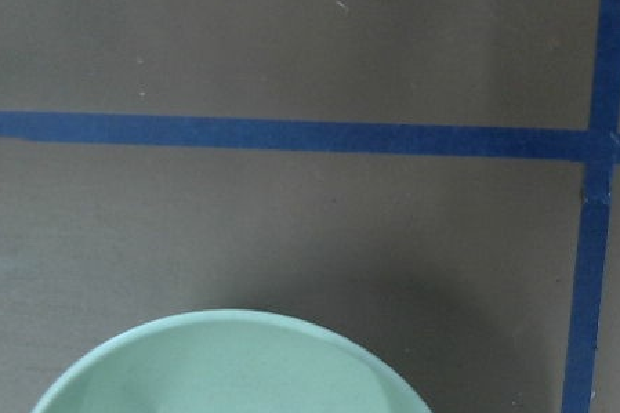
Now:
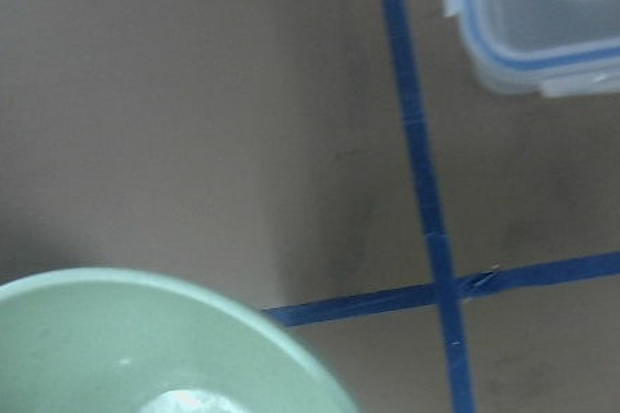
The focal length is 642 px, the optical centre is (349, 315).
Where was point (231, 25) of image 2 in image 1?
out of view
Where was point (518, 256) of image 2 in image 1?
[5, 95]
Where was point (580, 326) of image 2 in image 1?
[72, 205]
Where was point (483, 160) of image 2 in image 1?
out of view
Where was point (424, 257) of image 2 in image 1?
out of view
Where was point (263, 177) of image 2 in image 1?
out of view
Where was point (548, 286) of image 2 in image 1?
[38, 143]
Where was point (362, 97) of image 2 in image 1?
out of view
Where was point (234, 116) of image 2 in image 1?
out of view
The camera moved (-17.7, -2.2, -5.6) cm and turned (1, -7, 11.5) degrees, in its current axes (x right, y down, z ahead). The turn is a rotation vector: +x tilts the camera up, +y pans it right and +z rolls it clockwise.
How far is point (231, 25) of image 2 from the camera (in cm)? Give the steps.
In image 1: out of view, so can't triangulate
Estimated depth ≈ 28.7 cm
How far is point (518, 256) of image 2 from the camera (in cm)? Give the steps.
In image 1: (5, 95)
Lens distortion: small
Without the rotation = (5, 95) rotated by (-1, 7, -11.5) degrees = (68, 180)
Disparity in x = 68 - 518 = -450 px
Pixels from centre = 68 - 349 = -281 px
Depth = (focal length * move right - pixels from centre * move ahead) / disparity = (642 * (-17.7) - (-281) * (-5.6)) / (-450) = (-11363.4 - 1573.6) / (-450) = -12937 / (-450) = 28.7 cm
